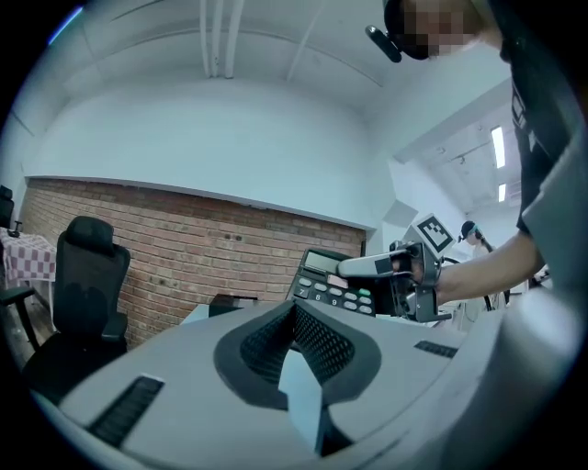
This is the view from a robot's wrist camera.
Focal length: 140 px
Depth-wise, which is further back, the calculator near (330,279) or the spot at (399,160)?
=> The spot at (399,160) lies farther out.
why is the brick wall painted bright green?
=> It isn't green, the bricks are reddish-brown.
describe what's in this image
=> A fisheye view over a light table shows dark gripper jaws in front, a calculator by another gripper device held by a person on the right, and an empty black office chair by a brick wall on the left.
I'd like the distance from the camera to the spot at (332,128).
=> Its depth is about 114.2cm.
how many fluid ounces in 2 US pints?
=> 2 US pints is 32 US fluid ounces.
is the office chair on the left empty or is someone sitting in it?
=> The chair on the left is empty.
